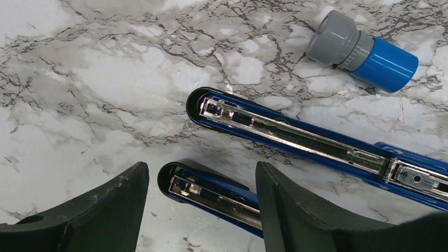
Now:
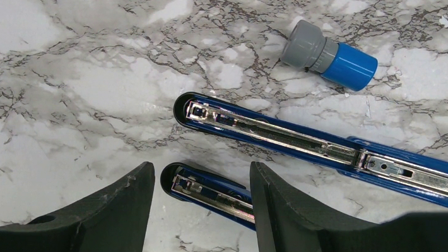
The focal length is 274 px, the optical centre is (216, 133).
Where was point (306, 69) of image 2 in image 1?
[334, 66]
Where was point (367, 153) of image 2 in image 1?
[399, 163]
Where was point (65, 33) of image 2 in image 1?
[74, 18]
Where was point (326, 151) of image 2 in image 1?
[351, 158]
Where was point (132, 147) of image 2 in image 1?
[141, 142]
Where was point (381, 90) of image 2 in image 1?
[418, 92]
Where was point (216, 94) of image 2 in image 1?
[232, 89]
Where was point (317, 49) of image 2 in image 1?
[349, 44]
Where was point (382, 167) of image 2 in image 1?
[415, 179]
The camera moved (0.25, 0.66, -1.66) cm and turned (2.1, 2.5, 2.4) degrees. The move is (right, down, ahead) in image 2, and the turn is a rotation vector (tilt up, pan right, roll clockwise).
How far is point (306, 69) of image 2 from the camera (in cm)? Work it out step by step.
In image 1: (334, 66)
Lens distortion: small
With the camera's turn undone = (334, 66) rotated by (-2.1, -2.5, -2.4) degrees = (317, 73)
Parallax in x = 317 - 306 = 11 px
Pixels from centre = 317 - 216 = 101 px
Depth = (focal length * move right - pixels from centre * move ahead) / parallax = (274 * 0.25 - 101 * (-1.66)) / 11 = (68.5 - (-167.66)) / 11 = 236.16 / 11 = 21.5 cm
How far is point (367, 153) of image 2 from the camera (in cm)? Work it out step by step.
In image 1: (399, 163)
Lens distortion: small
With the camera's turn undone = (399, 163) rotated by (-2.1, -2.5, -2.4) degrees = (384, 165)
Parallax in x = 384 - 367 = 17 px
Pixels from centre = 384 - 216 = 168 px
Depth = (focal length * move right - pixels from centre * move ahead) / parallax = (274 * 0.25 - 168 * (-1.66)) / 17 = (68.5 - (-278.88)) / 17 = 347.38 / 17 = 20.4 cm
